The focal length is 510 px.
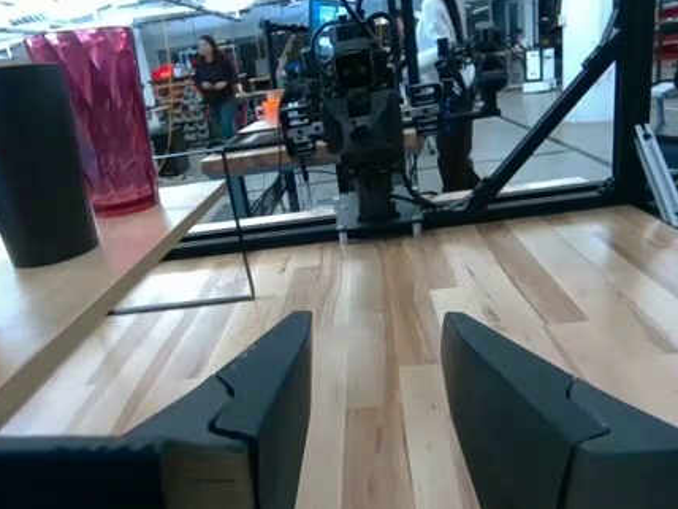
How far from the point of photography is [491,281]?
56.7cm

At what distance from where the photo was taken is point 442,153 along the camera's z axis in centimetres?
71.1

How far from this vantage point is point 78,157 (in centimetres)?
35.9

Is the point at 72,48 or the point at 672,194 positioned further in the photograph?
the point at 672,194

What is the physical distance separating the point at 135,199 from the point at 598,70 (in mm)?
599

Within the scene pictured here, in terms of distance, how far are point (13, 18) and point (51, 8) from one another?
334mm

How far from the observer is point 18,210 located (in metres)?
0.334

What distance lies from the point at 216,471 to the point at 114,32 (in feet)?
1.527

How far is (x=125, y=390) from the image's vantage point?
46.2cm

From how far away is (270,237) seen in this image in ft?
2.569

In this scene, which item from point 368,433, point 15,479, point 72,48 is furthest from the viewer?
point 72,48

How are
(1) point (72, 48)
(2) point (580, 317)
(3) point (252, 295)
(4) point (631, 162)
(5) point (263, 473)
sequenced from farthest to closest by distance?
(4) point (631, 162), (3) point (252, 295), (2) point (580, 317), (1) point (72, 48), (5) point (263, 473)

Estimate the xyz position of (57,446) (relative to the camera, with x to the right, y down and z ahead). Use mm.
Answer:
(-19, 13, 35)

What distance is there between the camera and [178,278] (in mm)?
713

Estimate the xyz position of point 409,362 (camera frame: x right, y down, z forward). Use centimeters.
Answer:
(6.0, 9.2, 44.2)

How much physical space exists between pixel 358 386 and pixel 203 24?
4853 millimetres

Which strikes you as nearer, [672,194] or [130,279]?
[130,279]

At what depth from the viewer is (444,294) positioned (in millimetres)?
555

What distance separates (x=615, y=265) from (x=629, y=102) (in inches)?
10.72

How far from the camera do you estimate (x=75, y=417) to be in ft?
1.420

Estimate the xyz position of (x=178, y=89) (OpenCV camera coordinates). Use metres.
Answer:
(-1.511, -1.549, 4.791)

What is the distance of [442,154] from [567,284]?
0.265 metres

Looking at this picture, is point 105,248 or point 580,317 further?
point 580,317
